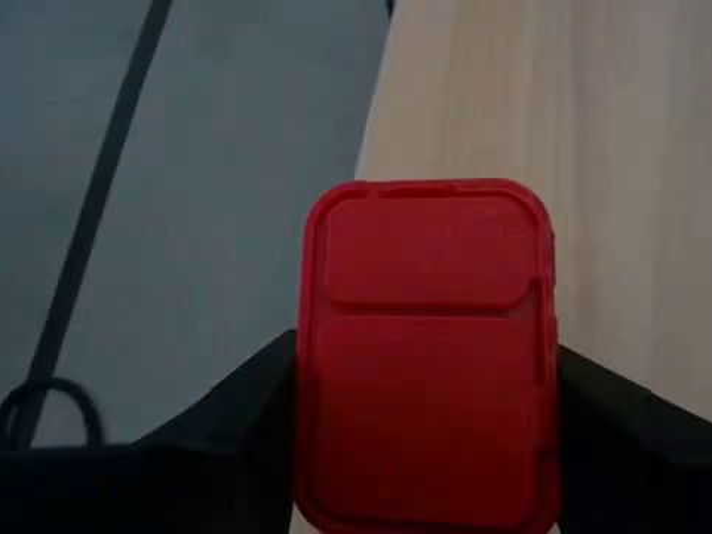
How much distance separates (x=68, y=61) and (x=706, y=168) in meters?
1.624

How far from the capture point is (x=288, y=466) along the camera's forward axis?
73mm

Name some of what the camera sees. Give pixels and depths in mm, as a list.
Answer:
- red tin (426, 353): 79 mm

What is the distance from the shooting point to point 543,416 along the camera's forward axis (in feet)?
0.247

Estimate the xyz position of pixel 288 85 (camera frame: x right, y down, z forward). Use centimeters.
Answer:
(-16.9, -45.8, 122.1)

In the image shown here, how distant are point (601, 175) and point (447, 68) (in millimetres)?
75

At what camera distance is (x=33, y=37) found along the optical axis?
56.27 inches

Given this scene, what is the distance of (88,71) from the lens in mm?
1358

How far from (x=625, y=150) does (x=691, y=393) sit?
88 mm

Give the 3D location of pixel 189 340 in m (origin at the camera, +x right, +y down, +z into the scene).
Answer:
(-0.384, 0.170, 1.129)

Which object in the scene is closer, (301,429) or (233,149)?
(301,429)

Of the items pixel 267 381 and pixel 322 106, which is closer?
pixel 267 381

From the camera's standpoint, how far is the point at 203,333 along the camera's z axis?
44.36 inches

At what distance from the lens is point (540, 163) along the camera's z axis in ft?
0.581

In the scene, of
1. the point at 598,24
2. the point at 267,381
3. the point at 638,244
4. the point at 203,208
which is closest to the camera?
the point at 267,381

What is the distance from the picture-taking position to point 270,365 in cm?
8.6

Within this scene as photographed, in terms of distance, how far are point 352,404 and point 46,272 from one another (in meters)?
1.399

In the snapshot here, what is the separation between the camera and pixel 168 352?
3.715 feet
